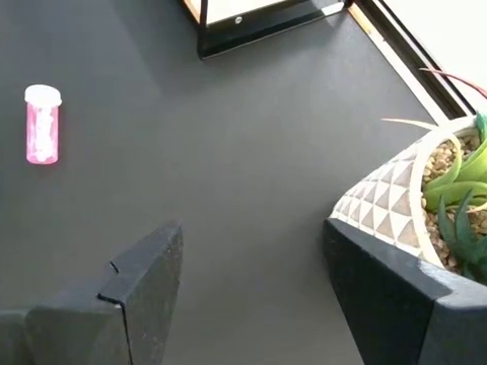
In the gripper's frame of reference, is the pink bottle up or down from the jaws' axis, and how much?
0.005 meters up.
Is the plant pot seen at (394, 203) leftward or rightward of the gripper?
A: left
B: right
B: right
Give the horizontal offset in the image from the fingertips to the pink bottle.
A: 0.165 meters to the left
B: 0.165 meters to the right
A: 0.165 meters to the left
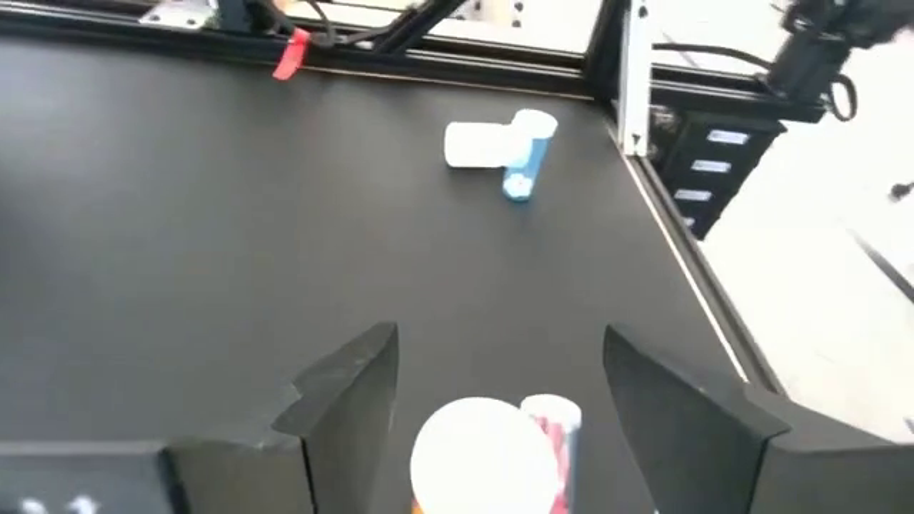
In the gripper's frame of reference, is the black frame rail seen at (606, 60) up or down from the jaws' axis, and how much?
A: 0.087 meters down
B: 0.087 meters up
B: 0.087 meters up
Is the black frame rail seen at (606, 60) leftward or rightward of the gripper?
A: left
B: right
B: right
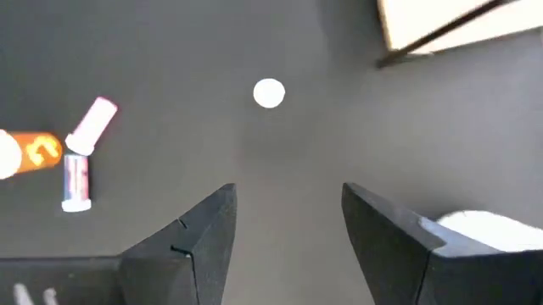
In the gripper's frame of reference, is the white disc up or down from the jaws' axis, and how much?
0.004 meters up.
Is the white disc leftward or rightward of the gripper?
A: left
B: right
A: left
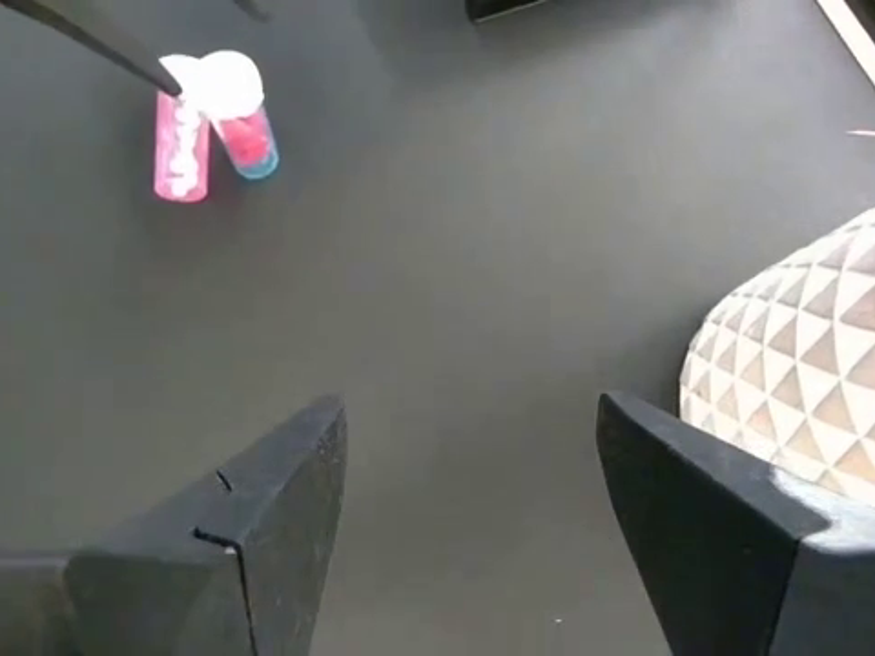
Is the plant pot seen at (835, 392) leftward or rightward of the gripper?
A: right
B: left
A: right
